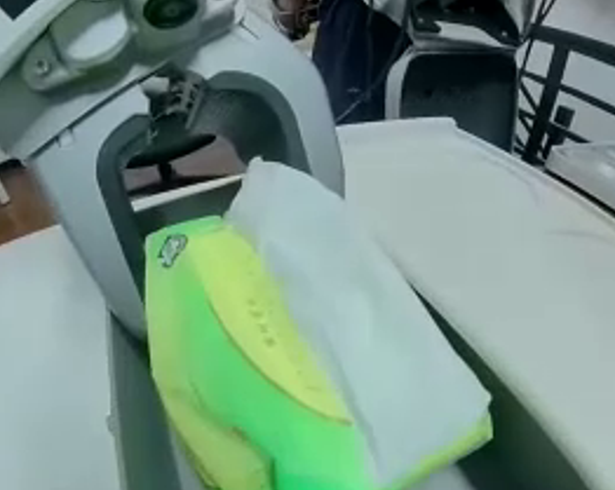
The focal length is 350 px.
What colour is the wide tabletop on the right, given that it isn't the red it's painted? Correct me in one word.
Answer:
White
Need depth of the surface at <534, 345> from the camera. Reply in plain English.
Answer:
The surface at <534, 345> sits about 0.107 m away.
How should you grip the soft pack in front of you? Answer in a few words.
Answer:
Gently, without crushing it
What is the direct line distance between the pack at <292, 383> and the surface at <435, 289>? Reply in plain English.
Answer:
Somewhere around 0.069 m.
i need the depth for the pack at <292, 383>
Reply in plain English.
Answer:
Somewhere near 0.091 m.
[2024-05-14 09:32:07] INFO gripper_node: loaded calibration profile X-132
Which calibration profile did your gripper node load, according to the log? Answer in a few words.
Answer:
Profile X-132
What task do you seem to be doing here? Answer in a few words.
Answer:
Handling a pack of tissues
